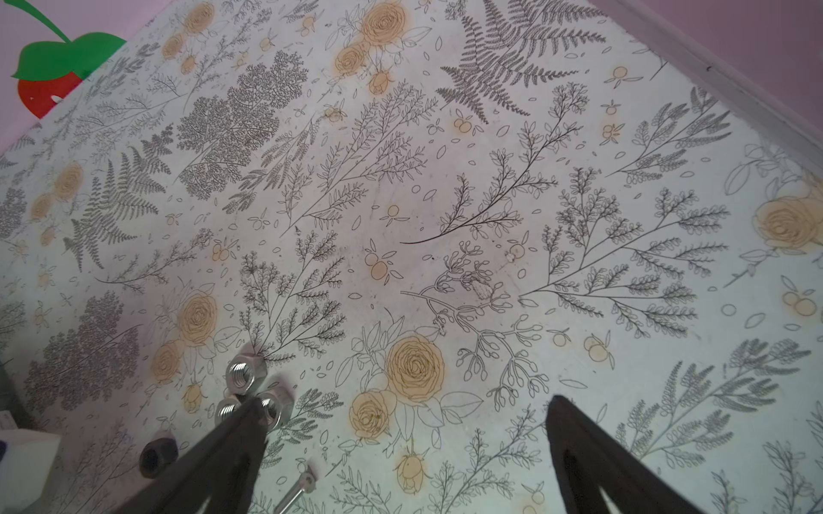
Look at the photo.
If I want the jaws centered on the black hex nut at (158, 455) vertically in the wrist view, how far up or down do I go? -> 129 millimetres down
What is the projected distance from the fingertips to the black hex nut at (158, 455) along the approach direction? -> 61 millimetres
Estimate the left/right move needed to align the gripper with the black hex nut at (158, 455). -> 181 millimetres left
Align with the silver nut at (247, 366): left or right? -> Left
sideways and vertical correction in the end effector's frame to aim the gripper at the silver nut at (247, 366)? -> 119 millimetres left / 78 millimetres down
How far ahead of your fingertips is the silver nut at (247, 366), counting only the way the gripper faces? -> 92 millimetres
